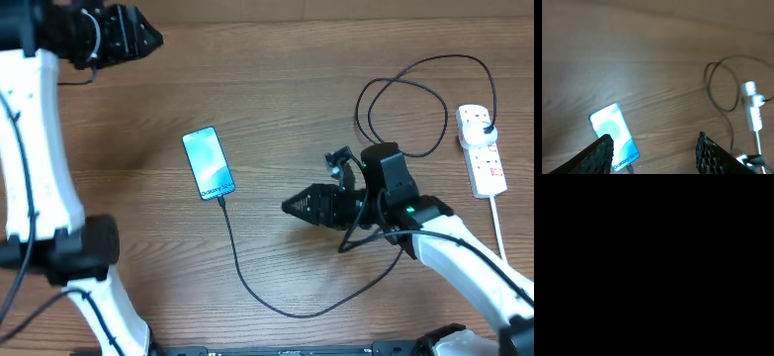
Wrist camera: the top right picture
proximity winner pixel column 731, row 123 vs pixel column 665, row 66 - Pixel column 665, row 66
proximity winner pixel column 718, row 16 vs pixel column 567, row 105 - Pixel column 567, row 105
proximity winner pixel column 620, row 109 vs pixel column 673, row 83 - Pixel column 620, row 109
